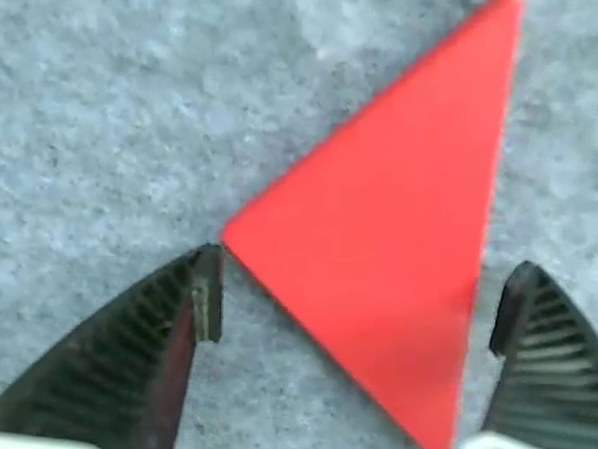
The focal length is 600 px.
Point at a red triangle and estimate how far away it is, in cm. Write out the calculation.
Position in the image: (365, 241)
Edge pixels: (263, 192), (484, 229)
Apparent size = sqrt((484 - 263)^2 + (229 - 192)^2) = 224 px
Physical size: about 4.1 cm
Depth = focal length * physical size / apparent size = 600 * 4.1 / 224 = 11.0 cm
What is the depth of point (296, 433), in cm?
13.5
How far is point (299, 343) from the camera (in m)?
0.128
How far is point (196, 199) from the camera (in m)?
0.120
